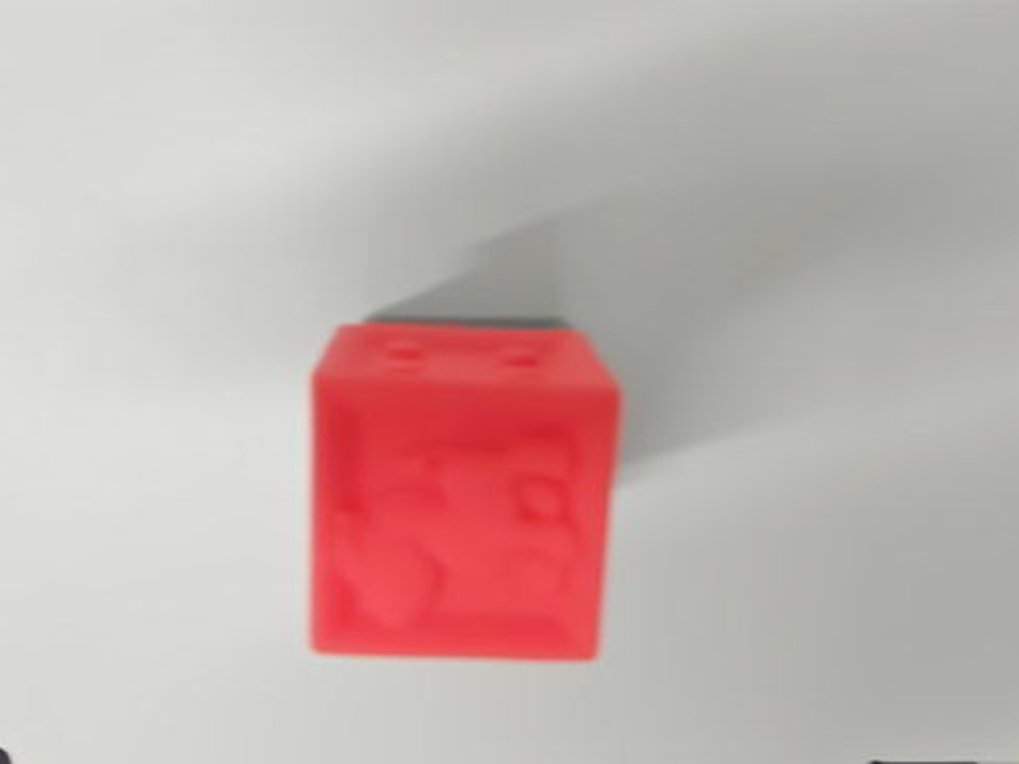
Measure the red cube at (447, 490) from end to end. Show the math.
Actual span ≈ 5.3 cm
Edge pixels: (315, 486), (609, 495)
Apparent span = √((609 − 315)² + (495 − 486)²) = 294 px
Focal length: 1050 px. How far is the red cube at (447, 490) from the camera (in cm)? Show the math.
Depth = focal length × actual span ÷ apparent span = 1050 × 5.3 ÷ 294 = 18.9 cm
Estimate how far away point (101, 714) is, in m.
0.322
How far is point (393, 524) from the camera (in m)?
0.193
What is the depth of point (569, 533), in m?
0.194
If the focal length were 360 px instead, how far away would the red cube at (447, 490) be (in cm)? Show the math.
Depth = focal length × actual span ÷ apparent span = 360 × 5.3 ÷ 294 = 6.5 cm
